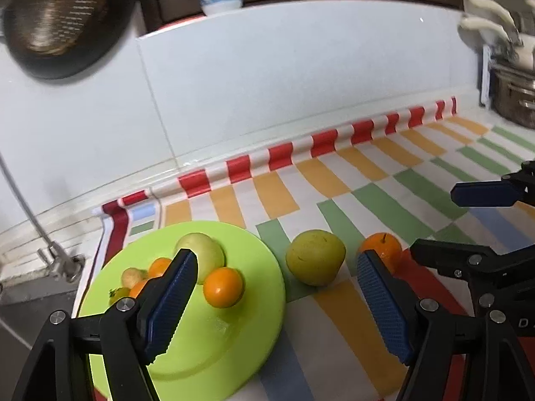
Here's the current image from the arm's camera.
In the photo, is the yellow-green fruit at (316,255) further right or further left than the green apple at (208,251)?
Answer: right
The yellow-green fruit at (316,255) is where the orange at (224,285) has to end up. Which way does it move, left or right?
Answer: right
Using the lime green plate at (217,348) as the anchor, say whether the yellow-green fruit at (316,255) is right or left of it in the image.
Answer: right
Is the yellow-green fruit at (316,255) thinner than 3 inches in width? (Y/N)
Answer: Y
In the wrist camera image, which vertical direction is the yellow-green fruit at (316,255) from the lime green plate at (217,348)? Reply with down or up.
Answer: up
For moving the orange at (224,285) to the lime green plate at (217,348), state the direction in the image: up or down.
Answer: down
